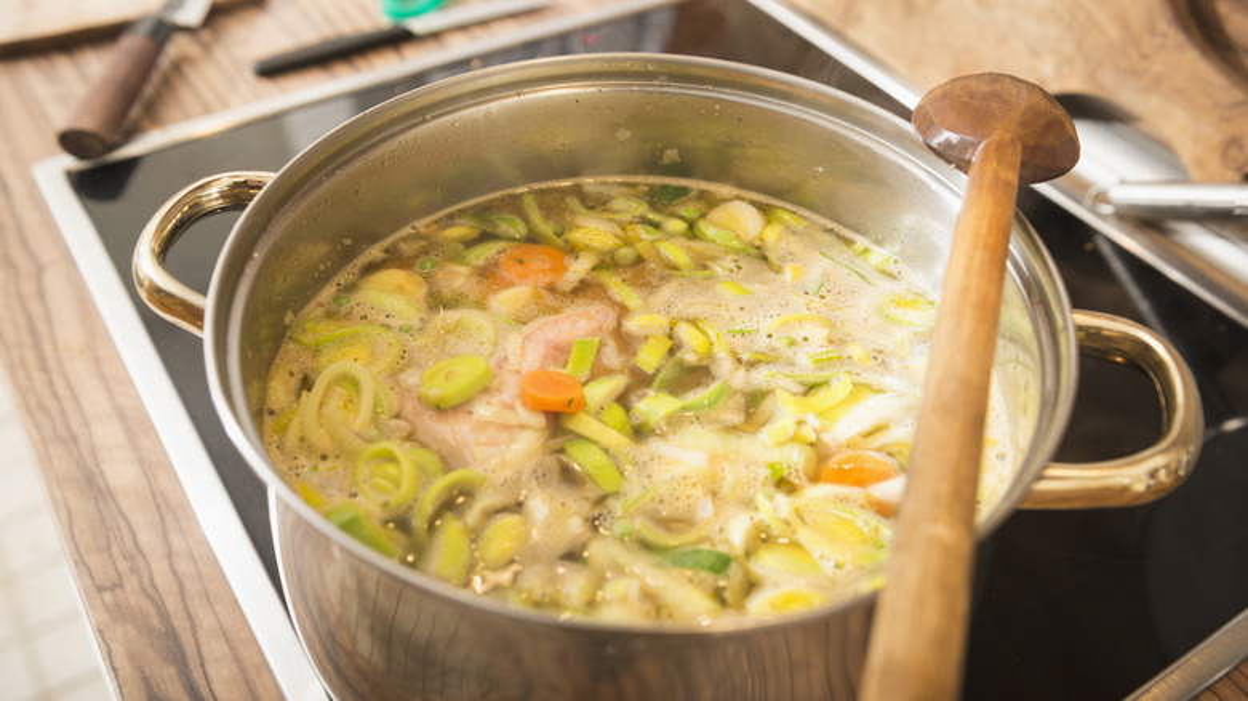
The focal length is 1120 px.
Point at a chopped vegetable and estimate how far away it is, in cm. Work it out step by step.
Position in the image: (359, 348)
Endpoints: (312, 346), (402, 348)
Size in the image = √((402 − 312)² + (348 − 346)²) = 90 px
Actual size ≈ 3.2 cm
Distance = focal length × actual size / size in the image = 1120 × 3.2 / 90 = 39.8 cm
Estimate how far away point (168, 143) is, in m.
0.520
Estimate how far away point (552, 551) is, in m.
0.341
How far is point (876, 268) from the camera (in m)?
0.452
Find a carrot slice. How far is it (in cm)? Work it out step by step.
Position in the image: (858, 468)
Endpoints: (820, 469), (900, 468)
Size in the image = √((900 − 820)² + (469 − 468)²) = 80 px
Actual size ≈ 2.6 cm
Distance = focal length × actual size / size in the image = 1120 × 2.6 / 80 = 36.4 cm
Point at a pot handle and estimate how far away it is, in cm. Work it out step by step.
Position in the image: (1146, 461)
Endpoints: (1104, 506), (1159, 336)
Size in the image = √((1159 − 1104)² + (506 − 336)²) = 179 px
Actual size ≈ 4.8 cm
Distance = focal length × actual size / size in the image = 1120 × 4.8 / 179 = 30.0 cm
